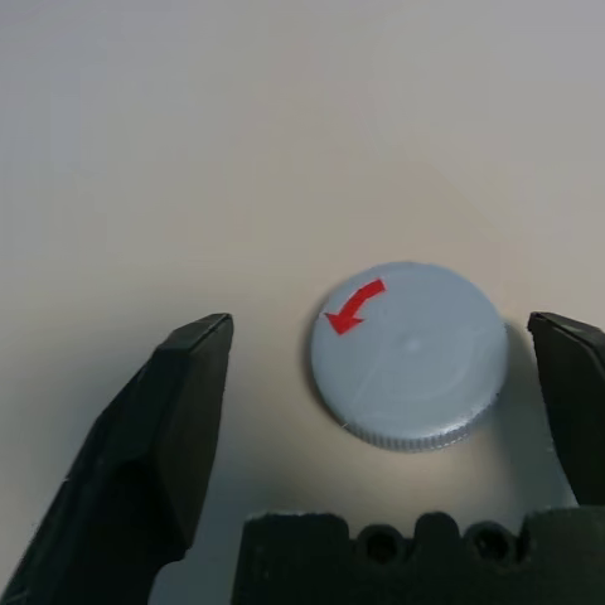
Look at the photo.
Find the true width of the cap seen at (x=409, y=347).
50 mm.
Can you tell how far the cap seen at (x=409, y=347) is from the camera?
128 mm.
